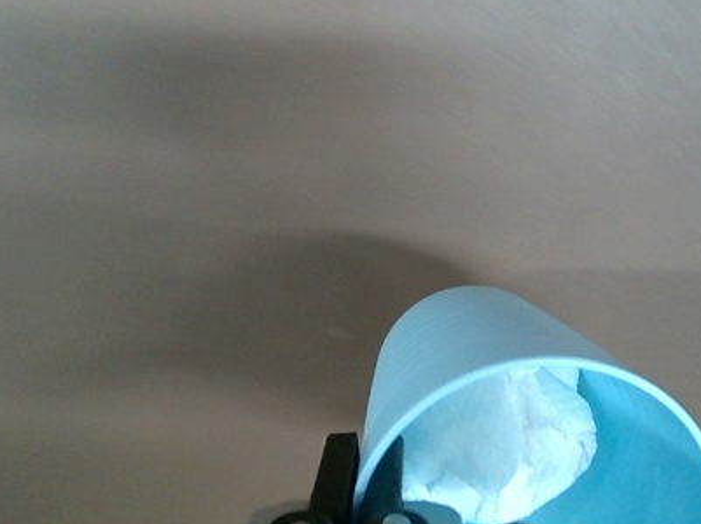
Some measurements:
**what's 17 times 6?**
17 times 6 is 102.

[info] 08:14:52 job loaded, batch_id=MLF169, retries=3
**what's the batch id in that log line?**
the batch id is MLF169.

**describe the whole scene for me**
a light blue cup is at the lower right with something white and crumpled inside it, and black gripper fingers are at its rim. behind it is a plain grey-brown surface with soft shadows across it.

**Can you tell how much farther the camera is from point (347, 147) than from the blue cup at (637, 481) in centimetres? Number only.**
5.9

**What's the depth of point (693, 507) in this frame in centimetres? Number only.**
14.4

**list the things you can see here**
a light blue cup, some crumpled white material, a black gripper and a plain brownish surface.

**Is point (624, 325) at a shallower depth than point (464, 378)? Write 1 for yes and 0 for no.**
0

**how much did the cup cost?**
can't tell from the photo

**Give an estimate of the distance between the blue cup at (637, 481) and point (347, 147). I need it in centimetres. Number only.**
13.2

